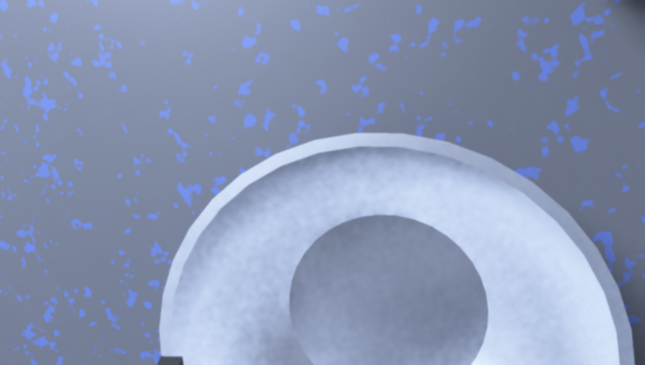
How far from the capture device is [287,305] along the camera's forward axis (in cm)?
15.6

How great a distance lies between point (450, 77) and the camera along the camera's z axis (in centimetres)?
14.0

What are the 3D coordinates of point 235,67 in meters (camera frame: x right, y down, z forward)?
(-0.026, -0.035, 0.151)

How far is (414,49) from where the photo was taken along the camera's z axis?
140mm

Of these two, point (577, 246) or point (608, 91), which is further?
point (608, 91)

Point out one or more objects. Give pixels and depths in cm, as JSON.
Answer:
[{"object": "bowl", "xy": [389, 265], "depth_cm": 14.8}]

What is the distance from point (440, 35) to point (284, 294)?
8.9 cm

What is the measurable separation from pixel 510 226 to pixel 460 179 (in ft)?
0.060

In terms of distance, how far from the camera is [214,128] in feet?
0.510

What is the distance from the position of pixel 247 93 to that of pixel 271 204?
0.124 feet

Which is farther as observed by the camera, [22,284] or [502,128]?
[22,284]

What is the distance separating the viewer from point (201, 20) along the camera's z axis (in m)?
0.150

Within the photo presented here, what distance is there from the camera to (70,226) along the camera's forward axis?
0.172m

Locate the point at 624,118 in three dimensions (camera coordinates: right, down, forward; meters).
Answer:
(0.080, -0.017, 0.133)

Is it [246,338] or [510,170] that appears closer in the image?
[510,170]

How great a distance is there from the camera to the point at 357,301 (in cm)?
15.2

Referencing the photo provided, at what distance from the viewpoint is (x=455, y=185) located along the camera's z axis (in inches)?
5.00

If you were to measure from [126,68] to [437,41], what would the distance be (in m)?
0.096
